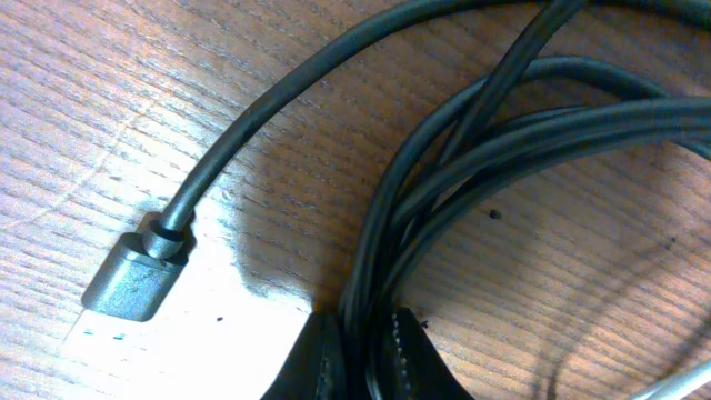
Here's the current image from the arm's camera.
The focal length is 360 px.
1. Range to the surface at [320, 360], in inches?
2.5 inches
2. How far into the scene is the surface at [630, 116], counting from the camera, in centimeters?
7.5 centimeters
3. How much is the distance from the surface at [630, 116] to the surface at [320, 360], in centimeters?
7.9 centimeters
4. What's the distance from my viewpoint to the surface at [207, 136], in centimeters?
8.0 centimeters
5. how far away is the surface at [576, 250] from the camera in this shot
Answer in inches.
3.8 inches
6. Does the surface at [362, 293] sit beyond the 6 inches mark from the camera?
No
